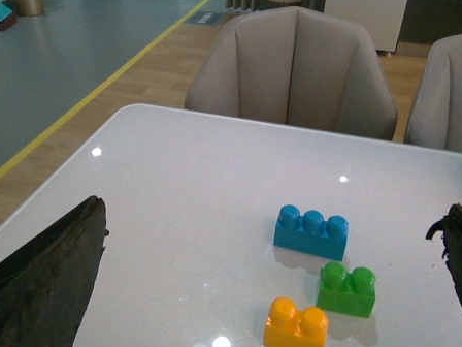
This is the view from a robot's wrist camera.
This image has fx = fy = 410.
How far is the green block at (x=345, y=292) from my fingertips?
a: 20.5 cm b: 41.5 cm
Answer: b: 41.5 cm
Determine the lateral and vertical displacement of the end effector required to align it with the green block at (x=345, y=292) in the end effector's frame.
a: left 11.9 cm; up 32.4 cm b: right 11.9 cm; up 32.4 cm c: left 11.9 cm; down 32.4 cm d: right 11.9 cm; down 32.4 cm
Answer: d: right 11.9 cm; down 32.4 cm
